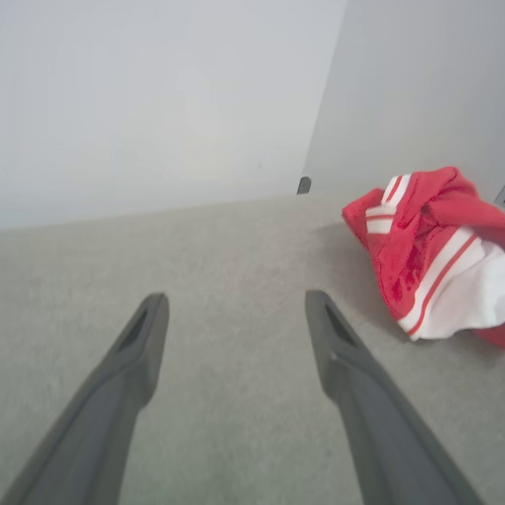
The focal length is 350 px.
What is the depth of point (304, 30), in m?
0.51
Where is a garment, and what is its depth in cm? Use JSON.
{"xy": [478, 271], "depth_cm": 22.3}
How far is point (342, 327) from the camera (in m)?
0.09
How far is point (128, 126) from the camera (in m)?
0.47
